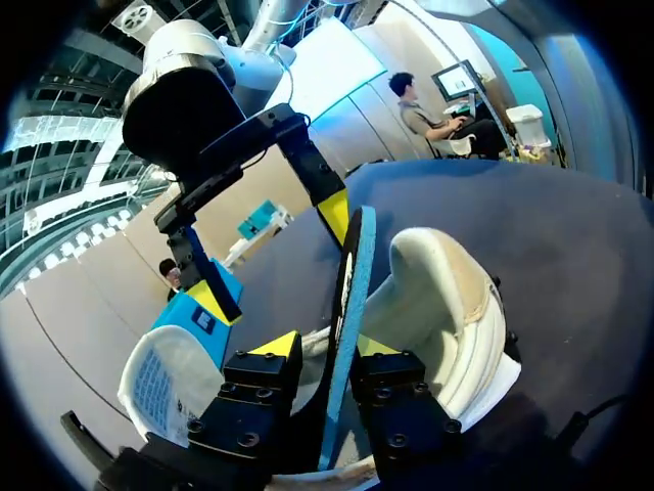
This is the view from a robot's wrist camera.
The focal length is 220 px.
Query: Are the camera and the shoe near (450,307) more than 3 cm apart?
Result: Yes
Query: Depth-wise, which is further back, the spot at pixel (417,212) or the spot at pixel (212,299)? Answer in a sentence.
Result: The spot at pixel (417,212) is further away.
Query: what is distance of the spot at pixel (409,106) to the camera
Give it in centimeters. Tell me briefly.
Result: Maybe 141.7 cm.
